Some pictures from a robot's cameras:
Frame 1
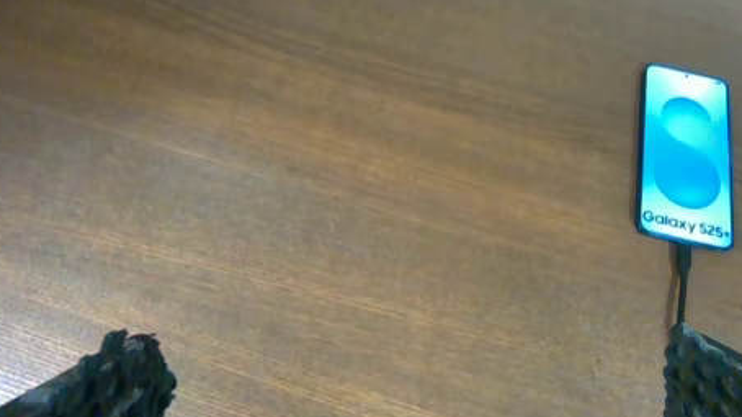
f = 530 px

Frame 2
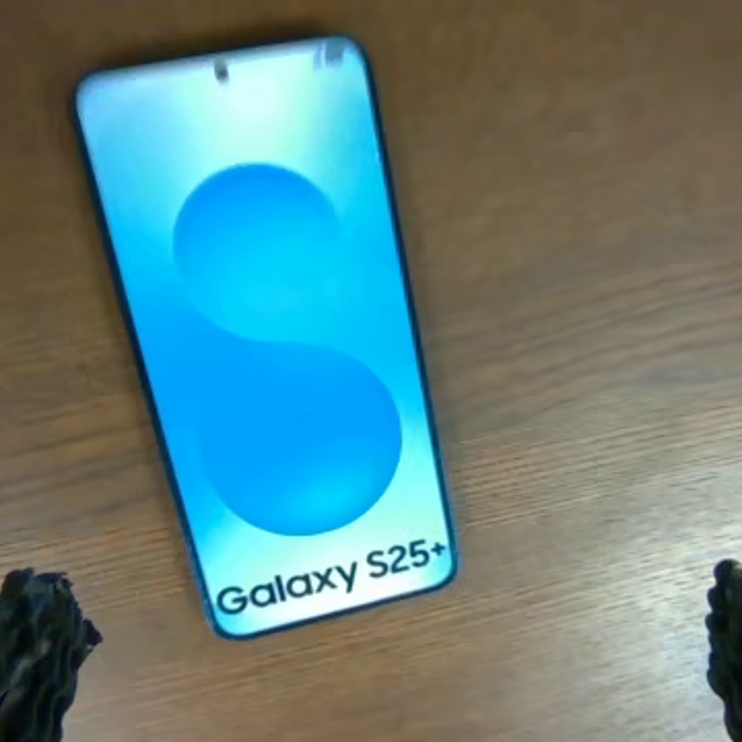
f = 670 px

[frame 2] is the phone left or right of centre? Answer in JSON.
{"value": "left"}
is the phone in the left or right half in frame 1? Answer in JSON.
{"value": "right"}
